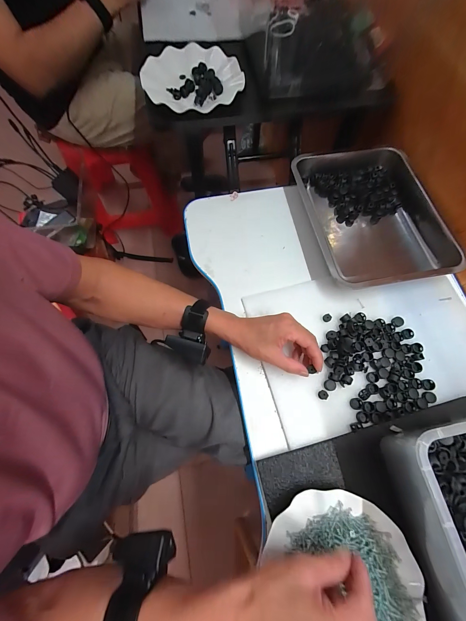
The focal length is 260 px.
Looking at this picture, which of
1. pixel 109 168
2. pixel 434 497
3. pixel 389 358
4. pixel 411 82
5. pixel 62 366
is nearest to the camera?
pixel 434 497

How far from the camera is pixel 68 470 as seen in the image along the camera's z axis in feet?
1.085

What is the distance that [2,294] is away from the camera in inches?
9.58

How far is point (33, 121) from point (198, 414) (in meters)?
0.993

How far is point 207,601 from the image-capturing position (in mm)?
248

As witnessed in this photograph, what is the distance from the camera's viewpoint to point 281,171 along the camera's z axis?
47.13 inches

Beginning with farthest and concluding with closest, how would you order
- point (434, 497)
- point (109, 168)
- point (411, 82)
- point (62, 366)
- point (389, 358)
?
point (109, 168)
point (411, 82)
point (389, 358)
point (62, 366)
point (434, 497)

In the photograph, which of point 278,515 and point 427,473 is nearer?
point 427,473

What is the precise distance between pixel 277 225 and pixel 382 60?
1.314 feet

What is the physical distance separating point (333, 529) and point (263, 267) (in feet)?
1.309

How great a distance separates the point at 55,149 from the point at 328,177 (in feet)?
2.896

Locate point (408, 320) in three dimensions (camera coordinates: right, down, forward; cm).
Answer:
(30.1, 1.6, 43.9)

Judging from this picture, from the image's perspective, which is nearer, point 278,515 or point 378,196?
point 278,515

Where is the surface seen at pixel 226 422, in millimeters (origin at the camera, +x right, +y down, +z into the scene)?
(-10, 175, 402)

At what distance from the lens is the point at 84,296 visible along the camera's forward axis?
366mm

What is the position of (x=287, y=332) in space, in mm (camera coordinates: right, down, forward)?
(75, 30, 354)

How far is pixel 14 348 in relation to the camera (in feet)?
0.835

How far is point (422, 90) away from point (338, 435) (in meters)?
0.660

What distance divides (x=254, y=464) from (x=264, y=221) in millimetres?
430

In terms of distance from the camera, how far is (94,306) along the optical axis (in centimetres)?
38.4

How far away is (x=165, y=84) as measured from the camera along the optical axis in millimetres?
499

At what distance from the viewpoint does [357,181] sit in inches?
21.36
